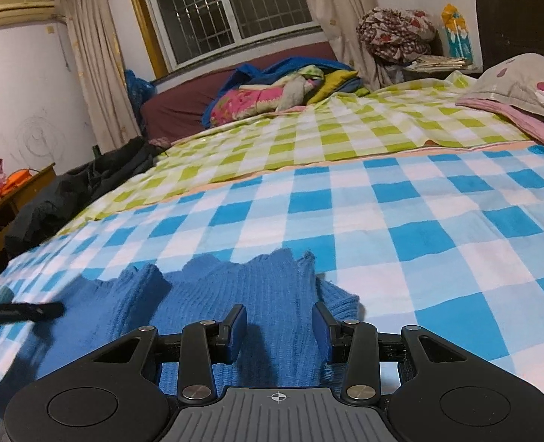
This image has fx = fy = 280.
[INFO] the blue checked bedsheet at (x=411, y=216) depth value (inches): 10.7
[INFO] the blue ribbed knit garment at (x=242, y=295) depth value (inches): 7.4
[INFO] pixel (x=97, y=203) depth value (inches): 29.6
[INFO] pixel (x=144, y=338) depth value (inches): 2.9
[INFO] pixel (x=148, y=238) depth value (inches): 15.7
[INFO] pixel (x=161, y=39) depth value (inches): 78.0
